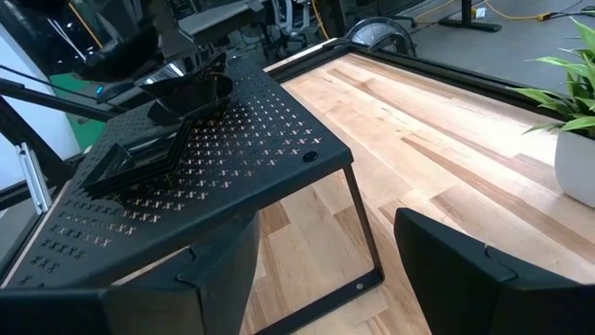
Camera distance of the spot at pixel (231, 216) (cm)?
17.1 centimeters
Tell me the distance between the camera and the spot at pixel (321, 14). In cm, please.
334.2 centimeters
Depth to the spot at pixel (72, 163), please. In cm, please.
67.7 centimeters
How far do you reckon the spot at pixel (267, 127) is from the spot at pixel (492, 51) (cm)?
289.8 centimeters
So is the spot at pixel (492, 104) further from the camera than 70 centimeters, would you say? Reply YES or NO.
NO
Okay, how far behind the spot at pixel (267, 127) does the spot at pixel (492, 51) sit (cm)?
223.3 centimeters
Estimate how far from the lens the spot at pixel (103, 235) is. In cm, please.
17.9 centimeters
